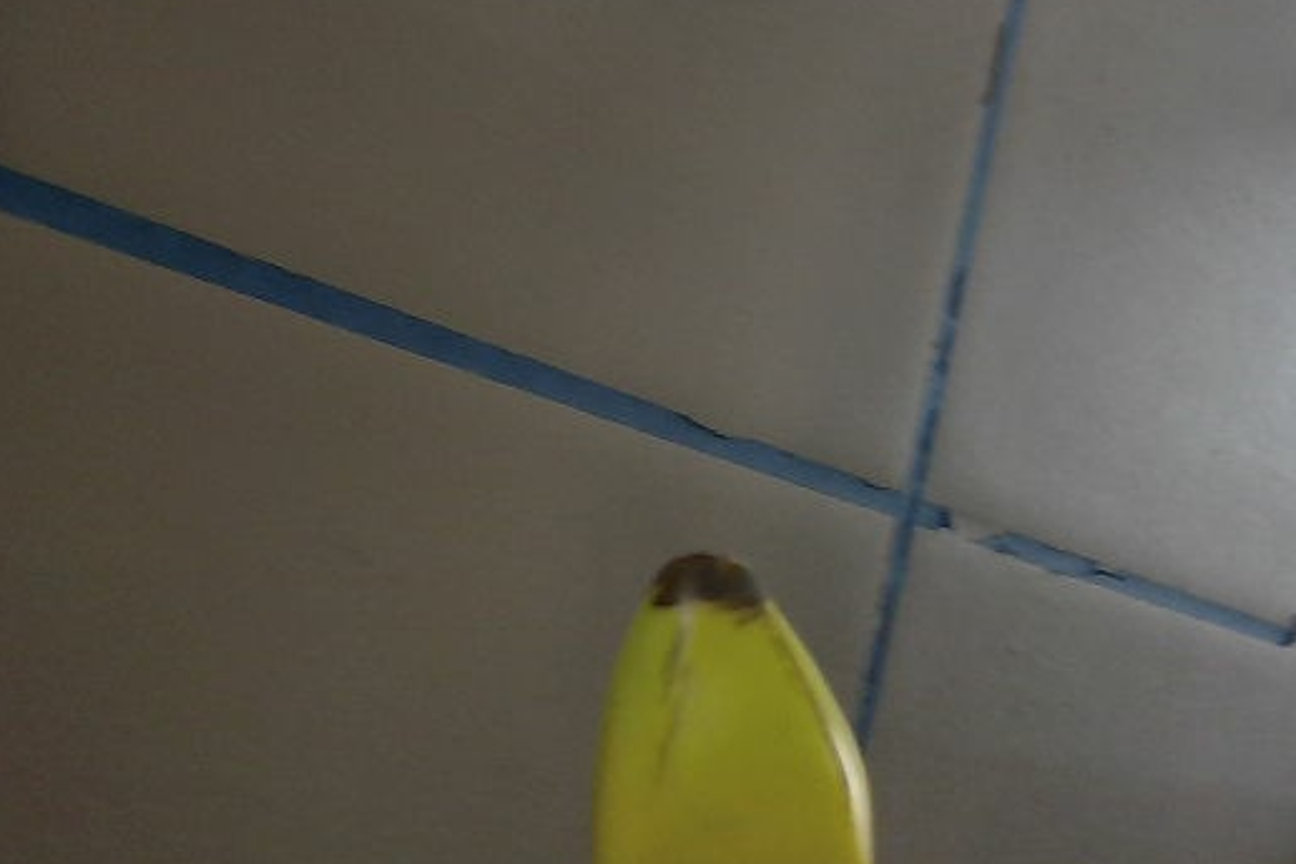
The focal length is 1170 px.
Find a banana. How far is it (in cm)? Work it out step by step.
Location: (729, 787)
Edge pixels: (601, 743), (855, 743)
Span in pixels = 855 - 601 = 254 px
Physical span ≈ 3.1 cm
Distance = focal length * physical span / span in pixels = 1170 * 3.1 / 254 = 14.3 cm
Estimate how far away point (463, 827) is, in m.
0.34
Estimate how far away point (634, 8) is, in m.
0.37
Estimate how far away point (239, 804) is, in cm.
30.6
